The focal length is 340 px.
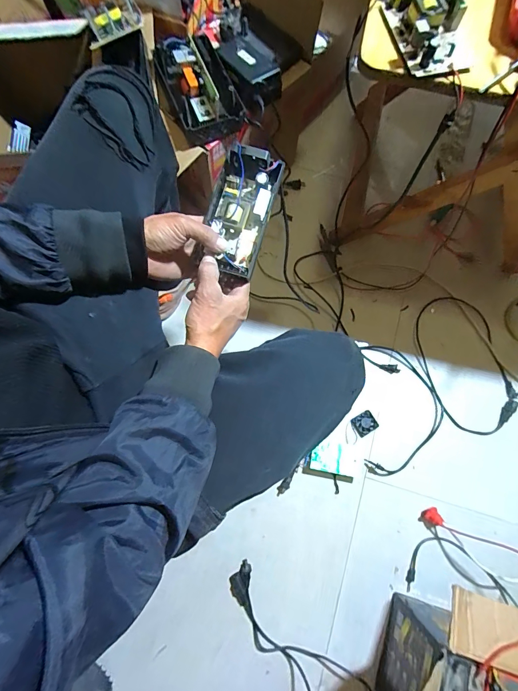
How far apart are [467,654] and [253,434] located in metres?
0.546

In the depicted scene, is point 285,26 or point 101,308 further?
point 285,26

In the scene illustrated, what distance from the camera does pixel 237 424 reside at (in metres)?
0.444

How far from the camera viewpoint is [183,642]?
0.751 m

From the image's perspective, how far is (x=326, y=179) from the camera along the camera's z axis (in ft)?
3.329

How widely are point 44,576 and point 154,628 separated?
2.343 ft

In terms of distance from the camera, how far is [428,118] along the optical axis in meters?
0.961

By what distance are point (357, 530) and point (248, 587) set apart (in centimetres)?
27.5

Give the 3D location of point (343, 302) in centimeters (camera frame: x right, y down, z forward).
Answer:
(23.3, -11.7, 94.3)

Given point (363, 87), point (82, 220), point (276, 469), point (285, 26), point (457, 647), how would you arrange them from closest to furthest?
point (82, 220), point (276, 469), point (457, 647), point (285, 26), point (363, 87)

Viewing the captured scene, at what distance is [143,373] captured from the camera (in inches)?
17.46

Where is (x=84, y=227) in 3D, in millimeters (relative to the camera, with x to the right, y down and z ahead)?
(-197, -134, 391)

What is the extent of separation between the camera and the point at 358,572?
78.2 cm

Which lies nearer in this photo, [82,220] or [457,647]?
[82,220]

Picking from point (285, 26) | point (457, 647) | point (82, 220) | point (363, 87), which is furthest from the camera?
point (363, 87)

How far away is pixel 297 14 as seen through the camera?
26.69 inches

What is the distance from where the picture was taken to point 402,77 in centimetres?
42.7

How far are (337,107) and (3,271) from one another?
110.6 centimetres

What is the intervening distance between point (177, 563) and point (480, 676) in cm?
59.3

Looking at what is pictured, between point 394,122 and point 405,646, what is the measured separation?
1.329 metres

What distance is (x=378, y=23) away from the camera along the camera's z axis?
44.3 cm

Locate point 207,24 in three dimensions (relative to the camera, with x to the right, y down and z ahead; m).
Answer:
(-0.112, -0.704, 0.756)
